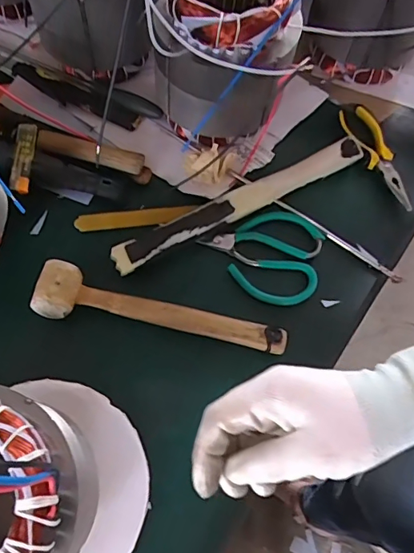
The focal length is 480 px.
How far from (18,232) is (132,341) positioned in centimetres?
19.4

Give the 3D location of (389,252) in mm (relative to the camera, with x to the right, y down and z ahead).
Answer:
(210, -28, 567)

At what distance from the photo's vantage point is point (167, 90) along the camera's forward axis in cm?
55.0

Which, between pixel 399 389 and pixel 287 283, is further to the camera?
pixel 287 283

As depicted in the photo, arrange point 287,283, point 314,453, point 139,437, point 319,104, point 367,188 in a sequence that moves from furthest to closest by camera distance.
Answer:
point 319,104 → point 367,188 → point 287,283 → point 139,437 → point 314,453

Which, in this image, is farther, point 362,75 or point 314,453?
point 362,75

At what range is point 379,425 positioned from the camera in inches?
11.30

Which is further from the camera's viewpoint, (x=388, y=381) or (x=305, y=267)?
(x=305, y=267)

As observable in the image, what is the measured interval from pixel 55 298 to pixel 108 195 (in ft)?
0.501

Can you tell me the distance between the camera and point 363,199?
0.598 metres

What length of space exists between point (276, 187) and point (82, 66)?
0.967ft

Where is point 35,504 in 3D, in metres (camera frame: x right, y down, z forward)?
(-0.103, 0.136, 0.285)

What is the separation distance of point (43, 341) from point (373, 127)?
0.490 meters

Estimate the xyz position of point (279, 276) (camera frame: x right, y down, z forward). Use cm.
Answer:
(8.1, 0.0, 54.9)

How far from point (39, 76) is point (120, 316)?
13.68 inches

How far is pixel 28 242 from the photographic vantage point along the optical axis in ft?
1.795

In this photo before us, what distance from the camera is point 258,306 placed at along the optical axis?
0.532m

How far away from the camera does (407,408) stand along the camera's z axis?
29.0 centimetres

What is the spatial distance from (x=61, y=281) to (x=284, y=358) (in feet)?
0.804

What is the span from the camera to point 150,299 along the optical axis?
512 millimetres

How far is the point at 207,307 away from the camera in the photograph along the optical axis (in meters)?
0.520

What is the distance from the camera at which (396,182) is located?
59.9 cm

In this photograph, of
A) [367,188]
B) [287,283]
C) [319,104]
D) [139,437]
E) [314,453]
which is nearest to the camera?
[314,453]
